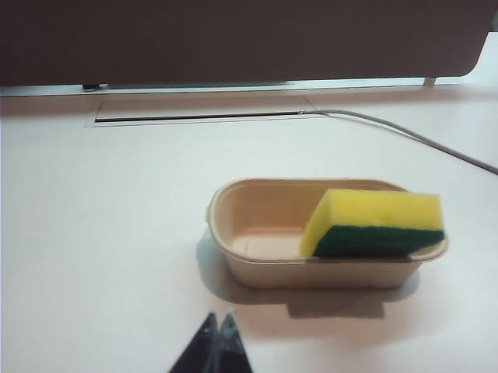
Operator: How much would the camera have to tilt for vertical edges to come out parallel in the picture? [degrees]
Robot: 33
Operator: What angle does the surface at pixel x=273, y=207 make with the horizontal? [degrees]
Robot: 71
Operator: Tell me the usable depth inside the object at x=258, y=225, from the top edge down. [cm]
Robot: 4.8
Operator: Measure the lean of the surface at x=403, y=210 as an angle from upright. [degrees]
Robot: 56
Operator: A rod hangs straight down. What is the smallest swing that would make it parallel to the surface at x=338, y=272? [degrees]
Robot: 19
